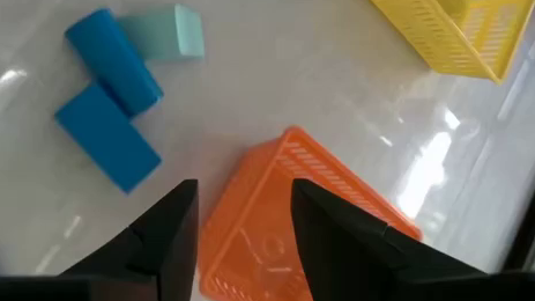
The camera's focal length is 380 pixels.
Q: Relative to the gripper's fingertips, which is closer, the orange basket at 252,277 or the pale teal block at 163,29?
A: The pale teal block.
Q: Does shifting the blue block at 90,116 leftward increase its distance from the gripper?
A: Yes.
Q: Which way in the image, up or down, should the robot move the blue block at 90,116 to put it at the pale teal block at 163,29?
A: Up.
